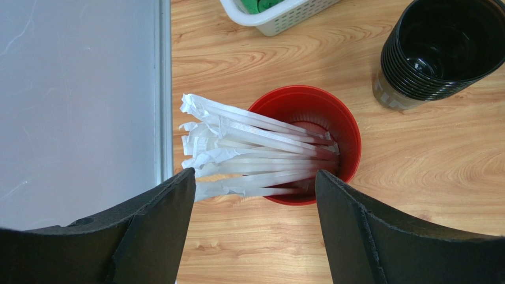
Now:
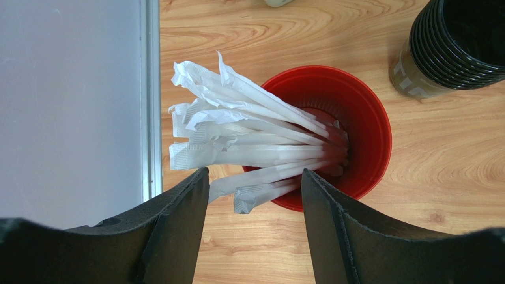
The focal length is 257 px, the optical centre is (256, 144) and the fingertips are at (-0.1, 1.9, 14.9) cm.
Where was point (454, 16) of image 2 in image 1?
[419, 41]
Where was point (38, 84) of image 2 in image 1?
[72, 108]
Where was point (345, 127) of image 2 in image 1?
[335, 138]
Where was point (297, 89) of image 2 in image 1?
[287, 105]
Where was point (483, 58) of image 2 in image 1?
[446, 73]
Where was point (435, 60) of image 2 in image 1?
[401, 78]
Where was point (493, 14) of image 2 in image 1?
[450, 38]
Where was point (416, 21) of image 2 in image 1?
[384, 46]
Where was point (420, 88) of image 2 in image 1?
[396, 101]
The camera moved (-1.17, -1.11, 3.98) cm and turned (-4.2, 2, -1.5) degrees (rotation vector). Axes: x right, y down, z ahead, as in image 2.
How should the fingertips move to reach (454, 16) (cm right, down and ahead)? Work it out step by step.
In image 1: (419, 41)
Lens distortion: small
With the camera's turn undone = (419, 41) rotated by (4.2, -2, 1.5) degrees = (414, 25)
Shift in x = 414 - 454 = -40 px
Pixels from centre = 414 - 256 = 158 px
Depth = (focal length * move right - pixels from centre * move ahead) / shift = (257 * (-1.17) - 158 * 3.98) / (-40) = (-300.69 - 628.84) / (-40) = -929.53 / (-40) = 23.2 cm
Right of the camera ≈ 18.2 cm
Down from the camera ≈ -11.7 cm
Offset = (right, down, depth) - fingertips = (18.2, -11.7, 23.2) - (-0.1, 1.9, 14.9) = (18.3, -13.6, 8.3) cm
Between the fingers? no
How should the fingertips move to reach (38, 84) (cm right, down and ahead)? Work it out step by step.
In image 1: (72, 108)
Lens distortion: small
With the camera's turn undone = (72, 108) rotated by (4.2, -2, 1.5) degrees = (57, 82)
Shift in x = 57 - 38 = 19 px
Pixels from centre = 57 - 256 = -199 px
Depth = (focal length * move right - pixels from centre * move ahead) / shift = (257 * (-1.17) - (-199) * 3.98) / 19 = (-300.69 - (-792.02)) / 19 = 491.33 / 19 = 25.9 cm
Right of the camera ≈ -22.3 cm
Down from the camera ≈ -6.1 cm
Offset = (right, down, depth) - fingertips = (-22.3, -6.1, 25.9) - (-0.1, 1.9, 14.9) = (-22.2, -8.0, 11.0) cm
Between the fingers? no
